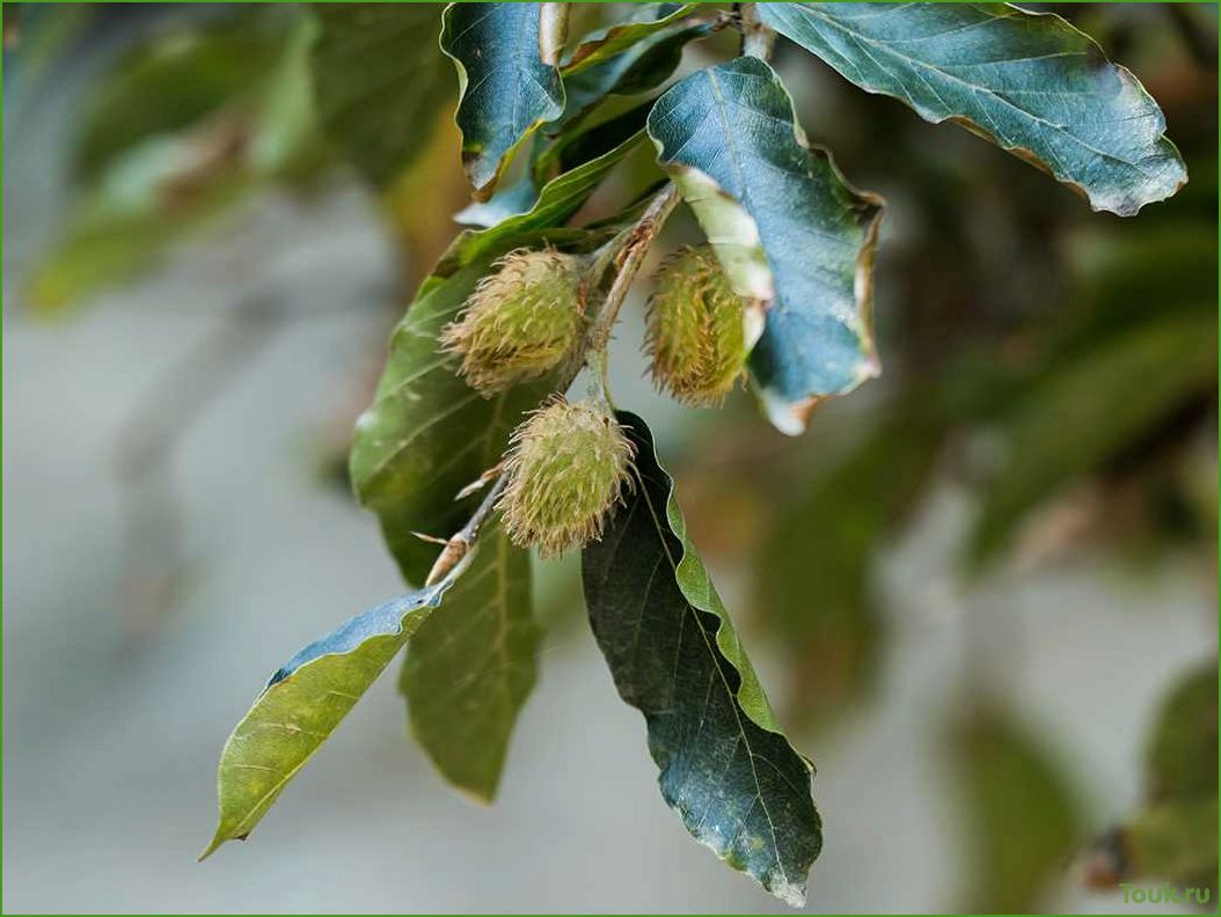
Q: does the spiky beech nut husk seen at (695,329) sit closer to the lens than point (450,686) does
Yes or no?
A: Yes
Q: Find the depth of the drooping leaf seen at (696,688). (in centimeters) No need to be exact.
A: Around 29 centimeters
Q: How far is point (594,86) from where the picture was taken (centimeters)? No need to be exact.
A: Around 32 centimeters
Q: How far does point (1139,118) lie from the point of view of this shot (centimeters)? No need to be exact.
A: Around 29 centimeters
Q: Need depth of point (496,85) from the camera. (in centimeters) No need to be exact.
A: Around 29 centimeters
